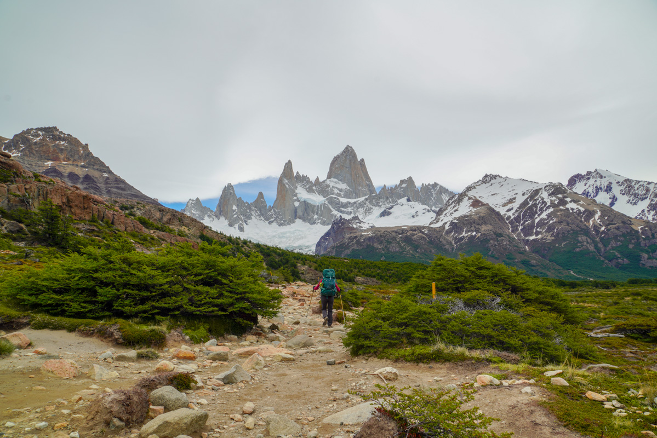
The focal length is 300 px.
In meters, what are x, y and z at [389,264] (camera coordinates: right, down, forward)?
(15.87, 11.69, 76.38)

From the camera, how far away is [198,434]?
450 centimetres

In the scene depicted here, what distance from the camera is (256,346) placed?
34.8 ft

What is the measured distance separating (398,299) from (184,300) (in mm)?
7553

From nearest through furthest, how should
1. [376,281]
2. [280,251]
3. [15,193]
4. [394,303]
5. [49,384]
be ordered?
[49,384], [394,303], [15,193], [376,281], [280,251]

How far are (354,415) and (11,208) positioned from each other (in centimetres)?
4446

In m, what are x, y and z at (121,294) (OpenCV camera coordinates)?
(-6.94, 2.55, 9.92)

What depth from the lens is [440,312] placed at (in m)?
9.70

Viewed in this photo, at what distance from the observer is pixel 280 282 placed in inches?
1399

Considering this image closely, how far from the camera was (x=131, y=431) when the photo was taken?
14.1 ft

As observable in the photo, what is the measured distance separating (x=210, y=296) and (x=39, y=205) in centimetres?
3689

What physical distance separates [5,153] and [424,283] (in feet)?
191

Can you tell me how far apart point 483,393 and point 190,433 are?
5.17 m

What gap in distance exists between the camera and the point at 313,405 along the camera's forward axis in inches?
231

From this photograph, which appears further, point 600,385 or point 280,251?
point 280,251

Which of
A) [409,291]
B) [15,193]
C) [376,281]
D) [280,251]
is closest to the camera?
[409,291]

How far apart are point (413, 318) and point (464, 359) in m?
1.95

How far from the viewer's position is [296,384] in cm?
730

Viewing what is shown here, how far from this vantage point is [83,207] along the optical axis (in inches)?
1559

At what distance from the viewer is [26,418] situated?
13.0 ft

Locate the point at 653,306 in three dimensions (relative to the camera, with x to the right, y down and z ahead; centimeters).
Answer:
(3668, 993, 3334)

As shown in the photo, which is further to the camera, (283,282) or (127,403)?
(283,282)

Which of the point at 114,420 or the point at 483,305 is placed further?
the point at 483,305
